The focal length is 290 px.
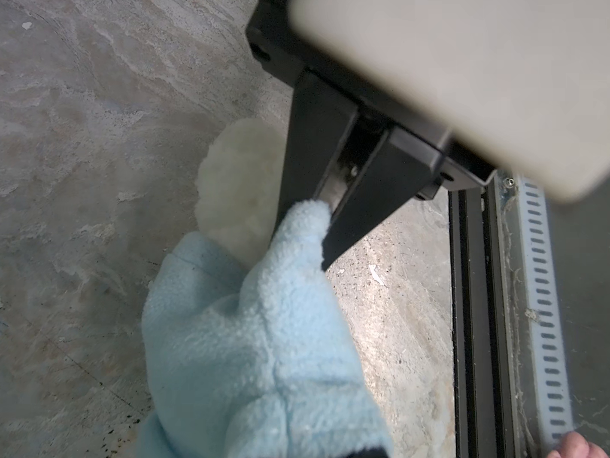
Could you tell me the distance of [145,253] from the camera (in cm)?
25.4

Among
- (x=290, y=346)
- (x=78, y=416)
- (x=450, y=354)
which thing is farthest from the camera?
(x=450, y=354)

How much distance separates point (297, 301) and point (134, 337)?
21.0cm

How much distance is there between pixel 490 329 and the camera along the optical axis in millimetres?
294

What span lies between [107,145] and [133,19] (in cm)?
14.2

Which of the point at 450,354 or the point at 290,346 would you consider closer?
the point at 290,346

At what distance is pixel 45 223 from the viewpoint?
247 millimetres

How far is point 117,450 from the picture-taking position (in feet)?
0.690

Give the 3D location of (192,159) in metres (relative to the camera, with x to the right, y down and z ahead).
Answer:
(-0.109, -0.062, 0.286)

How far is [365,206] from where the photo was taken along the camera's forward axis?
0.096 meters

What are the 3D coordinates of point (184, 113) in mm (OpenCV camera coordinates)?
(-120, -108, 299)

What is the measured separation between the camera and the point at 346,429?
0.068 m

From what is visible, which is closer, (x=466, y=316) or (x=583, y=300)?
(x=466, y=316)

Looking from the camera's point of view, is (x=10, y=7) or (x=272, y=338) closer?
(x=272, y=338)

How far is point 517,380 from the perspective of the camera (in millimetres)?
275

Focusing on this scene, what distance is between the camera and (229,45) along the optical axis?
332mm

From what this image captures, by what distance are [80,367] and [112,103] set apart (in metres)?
0.223

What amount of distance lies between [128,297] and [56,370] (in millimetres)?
66

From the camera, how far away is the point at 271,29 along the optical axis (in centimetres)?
8.4

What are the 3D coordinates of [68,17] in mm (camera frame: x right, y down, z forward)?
(-237, -198, 306)

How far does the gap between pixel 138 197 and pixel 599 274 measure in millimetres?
513

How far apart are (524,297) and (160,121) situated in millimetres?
414

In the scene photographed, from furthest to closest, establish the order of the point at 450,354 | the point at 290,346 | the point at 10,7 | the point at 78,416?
the point at 10,7 → the point at 450,354 → the point at 78,416 → the point at 290,346
